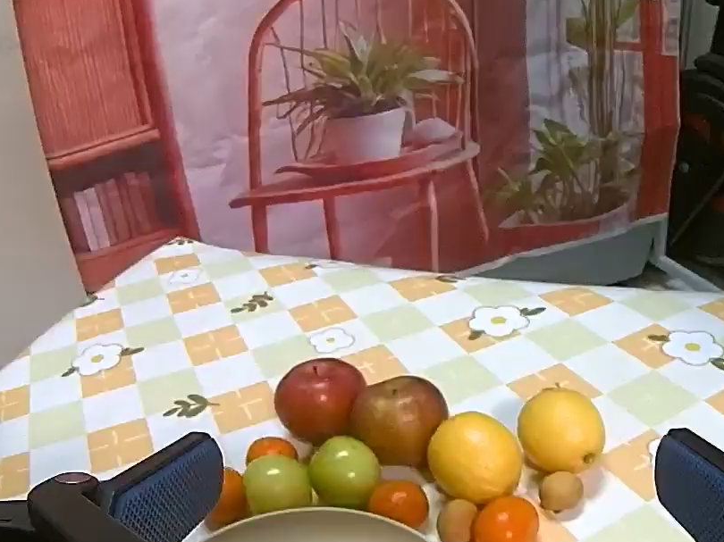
If the apple seen at (317, 395) tows the yellow-green fruit seen at (560, 427) behind it, which way is the pair heading in the image, left or right?
Answer: left
If the yellow-green fruit seen at (560, 427) tows the apple seen at (317, 395) behind it, which way is the pair heading in the image, left or right?
Answer: right
